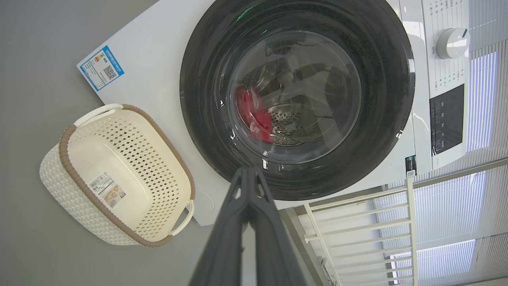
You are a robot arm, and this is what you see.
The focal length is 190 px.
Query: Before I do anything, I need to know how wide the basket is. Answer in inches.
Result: 10.8 inches
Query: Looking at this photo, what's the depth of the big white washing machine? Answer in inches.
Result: 17.1 inches
